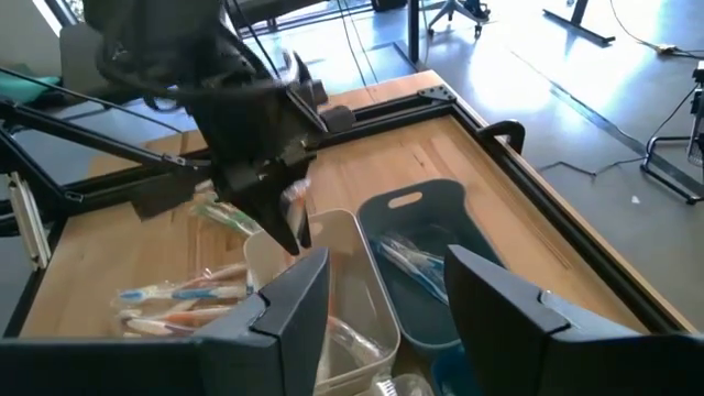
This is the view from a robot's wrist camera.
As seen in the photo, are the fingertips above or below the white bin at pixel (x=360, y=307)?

above

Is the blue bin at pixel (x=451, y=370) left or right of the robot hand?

right

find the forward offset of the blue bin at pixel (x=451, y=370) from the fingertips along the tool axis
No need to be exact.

16 cm

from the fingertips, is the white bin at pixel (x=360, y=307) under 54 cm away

yep

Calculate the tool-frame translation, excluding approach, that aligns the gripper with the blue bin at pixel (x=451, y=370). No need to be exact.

right: 8 cm, then down: 22 cm

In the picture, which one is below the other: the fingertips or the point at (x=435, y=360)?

the point at (x=435, y=360)

